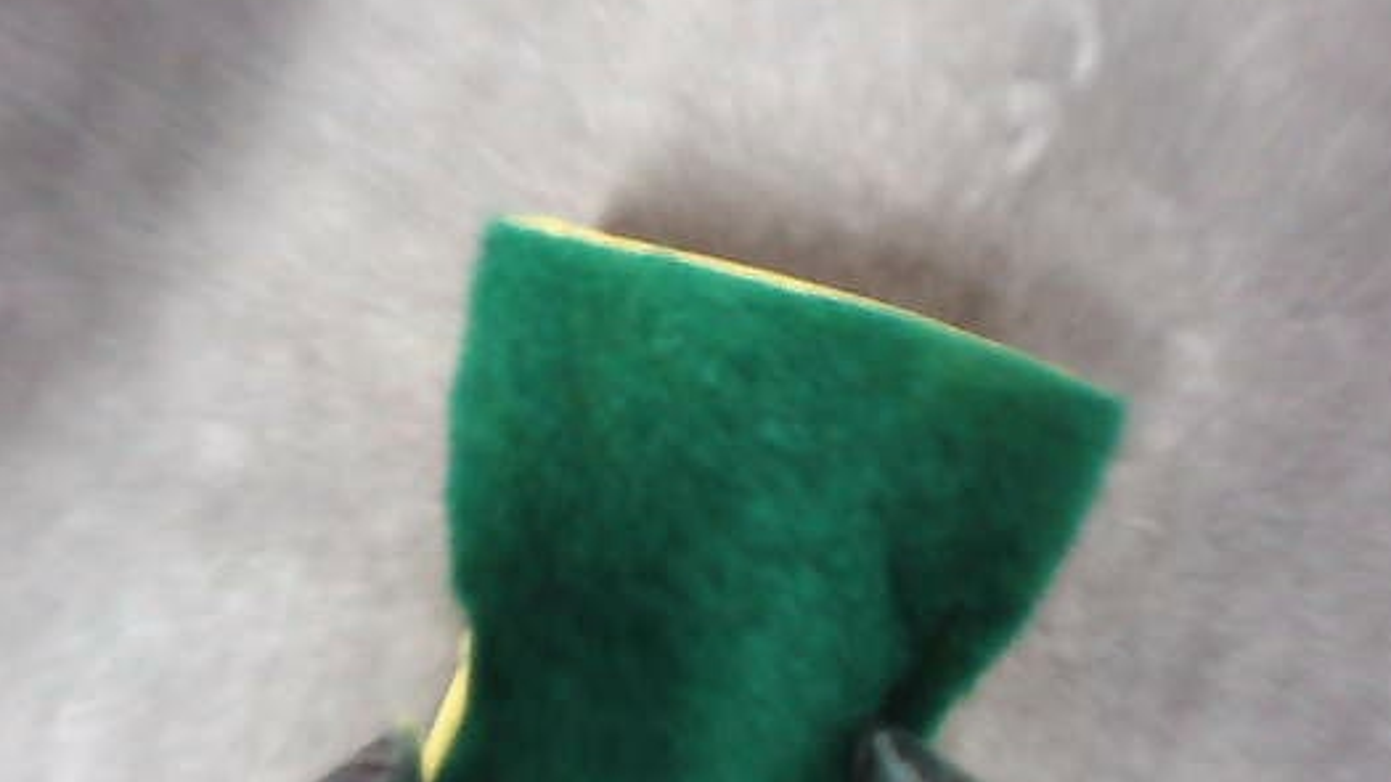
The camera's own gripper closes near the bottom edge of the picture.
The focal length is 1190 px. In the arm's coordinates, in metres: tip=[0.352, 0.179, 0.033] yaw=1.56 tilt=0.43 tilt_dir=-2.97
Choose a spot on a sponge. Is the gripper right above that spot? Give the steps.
Sponge: pixel (764, 510)
Going straight down, the gripper lands at: (645, 757)
Gap right in the image ≈ 0.013 m
Gap up in the image ≈ 0.027 m
Image right, in the arm's axes = (cos(yaw), sin(yaw)) = (cos(1.56), sin(1.56)) = (0.011, 1.000)
Image up, in the arm's axes = (-sin(yaw), cos(yaw)) = (-1.000, 0.011)
Move = gap right · image right + gap up · image up = 0.013 · (0.011, 1.000) + 0.027 · (-1.000, 0.011) = (-0.027, 0.013) m
Target = tip + move = (0.352, 0.179) + (-0.027, 0.013) = (0.325, 0.192) m
Distance to move = √((-0.027)² + 0.013²) = 0.030 m
Lined up (within 0.02 m)? 0.030 ≥ 0.02, so no
